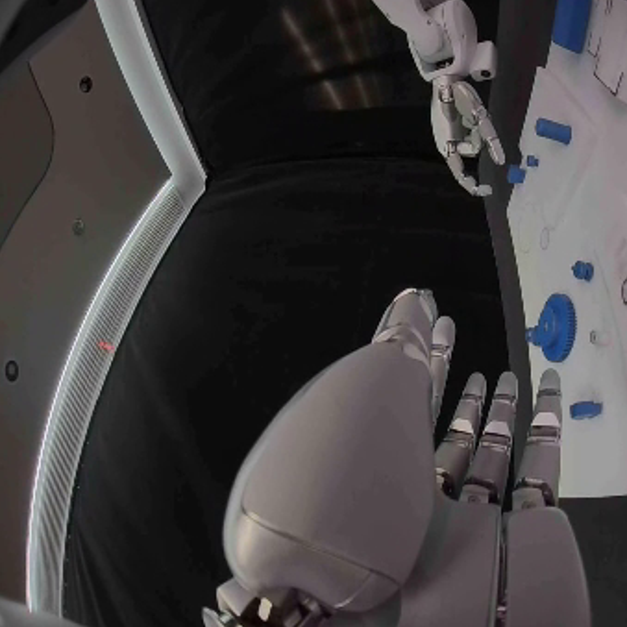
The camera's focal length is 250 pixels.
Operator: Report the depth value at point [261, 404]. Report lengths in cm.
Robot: ~64.9 centimetres
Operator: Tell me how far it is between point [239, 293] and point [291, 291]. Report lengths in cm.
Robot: ~20.7 centimetres
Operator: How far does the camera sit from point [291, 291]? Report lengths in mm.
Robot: ~819 millimetres
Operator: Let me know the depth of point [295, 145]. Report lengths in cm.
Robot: ~127.2 centimetres
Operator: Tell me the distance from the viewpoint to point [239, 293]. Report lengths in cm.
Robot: ~89.5 centimetres
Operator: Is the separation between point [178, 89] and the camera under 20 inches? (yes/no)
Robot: No
